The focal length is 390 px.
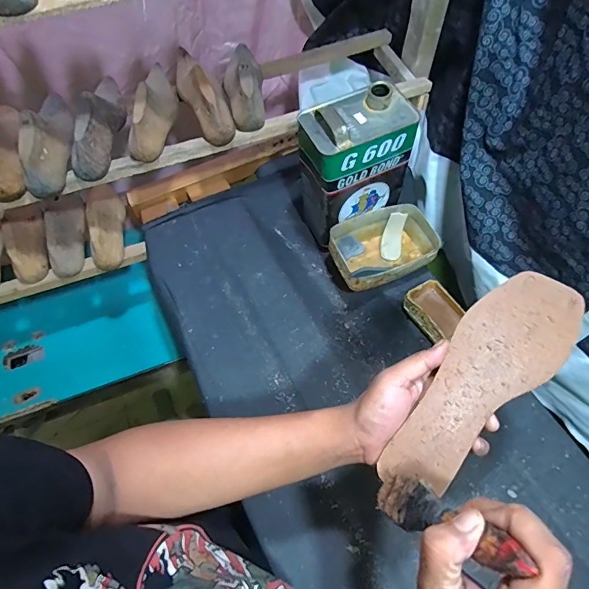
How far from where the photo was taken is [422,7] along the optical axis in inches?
28.22

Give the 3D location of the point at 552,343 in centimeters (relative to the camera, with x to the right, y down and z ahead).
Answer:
(23.4, 4.5, 35.8)

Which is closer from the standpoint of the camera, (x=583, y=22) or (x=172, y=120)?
(x=583, y=22)

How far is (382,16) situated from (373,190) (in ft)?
1.688

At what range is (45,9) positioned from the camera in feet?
1.465

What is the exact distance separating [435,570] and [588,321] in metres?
0.615

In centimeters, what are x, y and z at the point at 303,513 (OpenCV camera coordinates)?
(1.2, 30.3, 54.6)

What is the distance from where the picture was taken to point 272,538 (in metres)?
0.526

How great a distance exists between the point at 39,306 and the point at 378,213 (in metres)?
0.908

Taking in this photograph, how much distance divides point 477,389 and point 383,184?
0.437m

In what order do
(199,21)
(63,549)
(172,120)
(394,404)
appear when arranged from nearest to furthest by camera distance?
(63,549)
(394,404)
(172,120)
(199,21)

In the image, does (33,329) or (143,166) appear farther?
(33,329)

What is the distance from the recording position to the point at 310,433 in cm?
36.9

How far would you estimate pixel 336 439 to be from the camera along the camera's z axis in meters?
0.364

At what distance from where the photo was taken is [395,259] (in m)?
0.752

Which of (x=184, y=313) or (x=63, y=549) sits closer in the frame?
(x=63, y=549)

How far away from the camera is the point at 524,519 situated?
21.6 centimetres

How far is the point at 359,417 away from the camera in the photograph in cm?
35.6

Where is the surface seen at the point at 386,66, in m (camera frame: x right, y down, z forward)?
(0.203, -0.504, 0.874)

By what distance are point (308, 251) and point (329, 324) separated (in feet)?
0.582

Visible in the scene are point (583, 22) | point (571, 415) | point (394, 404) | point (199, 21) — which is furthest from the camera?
point (199, 21)

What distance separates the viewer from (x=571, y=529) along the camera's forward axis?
0.533m

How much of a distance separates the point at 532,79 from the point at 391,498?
0.684m
